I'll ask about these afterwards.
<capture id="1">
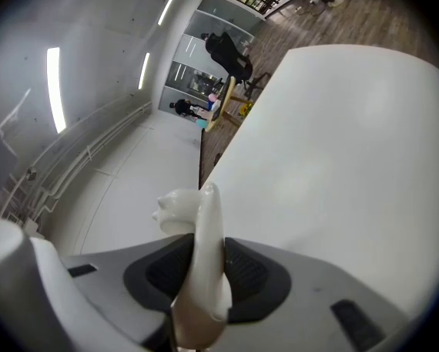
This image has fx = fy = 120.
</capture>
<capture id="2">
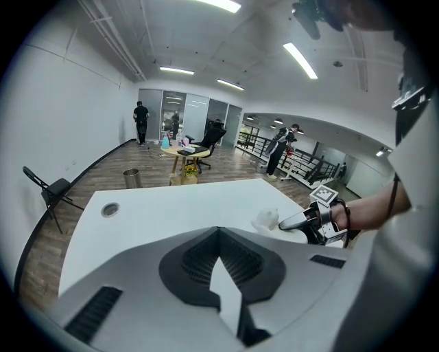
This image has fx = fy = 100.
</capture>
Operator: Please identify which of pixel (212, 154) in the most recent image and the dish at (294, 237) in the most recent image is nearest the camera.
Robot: The dish at (294, 237) in the most recent image.
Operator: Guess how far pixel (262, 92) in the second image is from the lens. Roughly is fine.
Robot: I'd estimate 382 cm.
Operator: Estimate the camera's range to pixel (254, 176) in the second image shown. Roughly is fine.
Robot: About 267 cm from the camera.
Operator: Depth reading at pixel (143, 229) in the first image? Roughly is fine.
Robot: The camera is 181 cm from pixel (143, 229) in the first image.
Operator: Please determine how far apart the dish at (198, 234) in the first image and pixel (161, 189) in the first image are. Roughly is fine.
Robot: Approximately 280 cm.
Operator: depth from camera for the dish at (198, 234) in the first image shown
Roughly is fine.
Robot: The dish at (198, 234) in the first image shown sits about 9 cm away.
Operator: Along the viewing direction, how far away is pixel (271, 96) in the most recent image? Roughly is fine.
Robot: It's roughly 350 cm from the lens.
